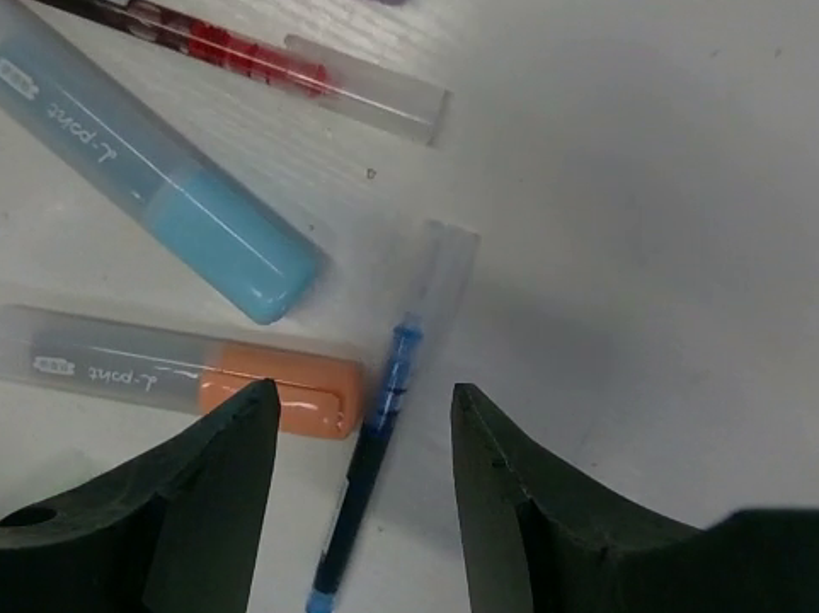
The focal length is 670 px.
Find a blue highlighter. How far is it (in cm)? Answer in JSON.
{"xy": [16, 58], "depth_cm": 17.1}
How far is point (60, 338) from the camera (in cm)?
19.7
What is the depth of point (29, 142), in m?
0.189
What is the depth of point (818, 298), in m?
0.179
